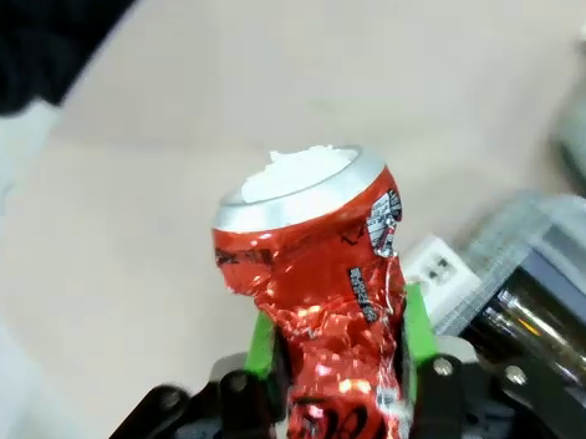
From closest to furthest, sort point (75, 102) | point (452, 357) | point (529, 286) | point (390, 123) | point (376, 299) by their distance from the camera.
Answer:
point (452, 357) < point (376, 299) < point (529, 286) < point (390, 123) < point (75, 102)

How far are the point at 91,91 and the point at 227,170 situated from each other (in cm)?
15.1

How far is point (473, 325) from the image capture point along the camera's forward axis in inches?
11.52

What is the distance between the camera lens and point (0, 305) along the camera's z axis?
40.7cm

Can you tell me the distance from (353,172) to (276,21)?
0.258m

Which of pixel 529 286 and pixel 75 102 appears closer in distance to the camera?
pixel 529 286

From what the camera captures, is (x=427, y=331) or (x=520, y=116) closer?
(x=427, y=331)

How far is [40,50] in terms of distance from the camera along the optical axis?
0.373m

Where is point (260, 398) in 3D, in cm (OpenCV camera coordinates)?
(-0.9, 4.5, 10.9)

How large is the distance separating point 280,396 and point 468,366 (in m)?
0.053

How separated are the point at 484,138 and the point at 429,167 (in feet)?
0.163

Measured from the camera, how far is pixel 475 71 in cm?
31.8

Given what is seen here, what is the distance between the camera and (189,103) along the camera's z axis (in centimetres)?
35.5

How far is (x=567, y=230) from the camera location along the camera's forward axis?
274mm

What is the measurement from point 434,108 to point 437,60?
0.039m

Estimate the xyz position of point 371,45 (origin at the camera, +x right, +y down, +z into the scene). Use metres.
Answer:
(0.060, -0.135, 0.329)

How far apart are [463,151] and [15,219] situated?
1.371 feet

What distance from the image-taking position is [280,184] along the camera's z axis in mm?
130

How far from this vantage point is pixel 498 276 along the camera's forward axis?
258mm

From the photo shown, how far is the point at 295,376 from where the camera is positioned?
0.135 meters

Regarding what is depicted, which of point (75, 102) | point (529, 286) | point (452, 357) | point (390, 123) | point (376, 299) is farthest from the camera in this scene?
point (75, 102)

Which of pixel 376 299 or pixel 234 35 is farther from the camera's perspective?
pixel 234 35

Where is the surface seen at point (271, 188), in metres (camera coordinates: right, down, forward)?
(-0.006, -0.009, 0.130)
